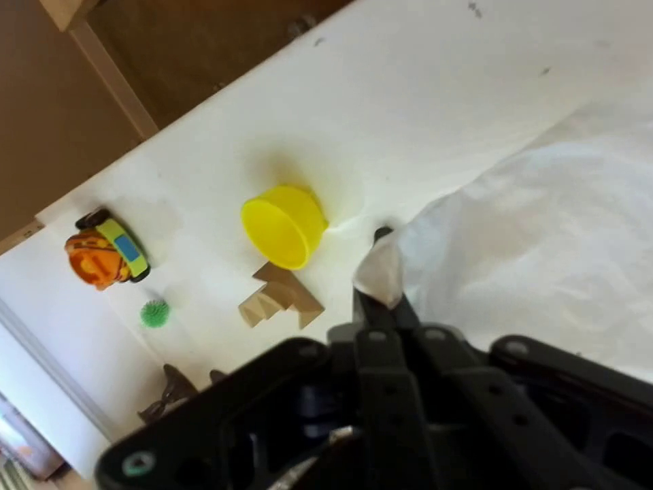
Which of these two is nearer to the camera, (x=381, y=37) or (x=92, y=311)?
(x=381, y=37)

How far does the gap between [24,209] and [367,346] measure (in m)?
1.870

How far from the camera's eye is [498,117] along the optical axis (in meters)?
0.238

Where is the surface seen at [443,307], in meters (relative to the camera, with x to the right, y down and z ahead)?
(0.041, 0.022, 0.178)

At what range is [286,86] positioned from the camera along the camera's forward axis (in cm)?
29.9

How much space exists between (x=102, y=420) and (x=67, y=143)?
132.1cm

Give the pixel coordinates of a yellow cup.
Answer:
(286, 227)

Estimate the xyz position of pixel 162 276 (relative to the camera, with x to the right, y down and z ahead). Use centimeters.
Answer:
(-21.2, 4.1, 63.2)

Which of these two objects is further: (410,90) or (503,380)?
(410,90)

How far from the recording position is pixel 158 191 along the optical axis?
1.594 feet

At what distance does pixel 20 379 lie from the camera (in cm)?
73.3

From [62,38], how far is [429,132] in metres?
1.979

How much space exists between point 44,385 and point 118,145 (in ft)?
4.658

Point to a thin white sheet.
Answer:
(567,266)

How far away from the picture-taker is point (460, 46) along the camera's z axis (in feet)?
0.741

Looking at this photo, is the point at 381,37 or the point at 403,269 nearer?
the point at 403,269

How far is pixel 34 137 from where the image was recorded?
66.87 inches

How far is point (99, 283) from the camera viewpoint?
597 mm

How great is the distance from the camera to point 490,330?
184 mm
